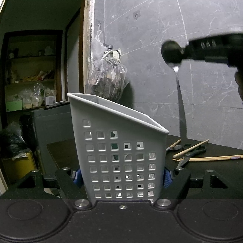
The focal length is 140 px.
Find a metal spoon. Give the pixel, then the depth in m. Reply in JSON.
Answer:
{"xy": [181, 104], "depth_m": 0.544}

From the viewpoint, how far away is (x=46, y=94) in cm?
178.1

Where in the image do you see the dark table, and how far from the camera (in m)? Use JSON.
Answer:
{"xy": [233, 177], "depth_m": 0.219}

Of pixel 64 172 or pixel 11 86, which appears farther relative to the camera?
pixel 11 86

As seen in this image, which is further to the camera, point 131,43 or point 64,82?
point 64,82

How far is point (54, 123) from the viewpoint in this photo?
1.11 metres

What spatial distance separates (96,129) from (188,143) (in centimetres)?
43.8

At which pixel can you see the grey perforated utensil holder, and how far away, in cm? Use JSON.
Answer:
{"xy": [119, 159], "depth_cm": 10.7}

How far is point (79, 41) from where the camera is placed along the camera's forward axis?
0.90 metres

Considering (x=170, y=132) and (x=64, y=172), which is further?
(x=170, y=132)

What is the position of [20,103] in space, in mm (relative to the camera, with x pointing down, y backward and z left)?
(-268, -1499, 1339)

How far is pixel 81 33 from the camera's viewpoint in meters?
0.88

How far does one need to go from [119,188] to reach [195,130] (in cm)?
49.5

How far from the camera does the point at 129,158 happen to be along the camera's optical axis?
107 millimetres

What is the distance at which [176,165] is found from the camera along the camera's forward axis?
1.060 ft

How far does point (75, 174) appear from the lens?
106 mm

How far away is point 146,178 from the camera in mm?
109

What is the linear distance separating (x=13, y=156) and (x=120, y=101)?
1.37 meters

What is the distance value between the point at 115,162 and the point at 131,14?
876mm

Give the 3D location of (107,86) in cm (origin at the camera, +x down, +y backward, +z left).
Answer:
(-16.6, -64.3, 6.4)
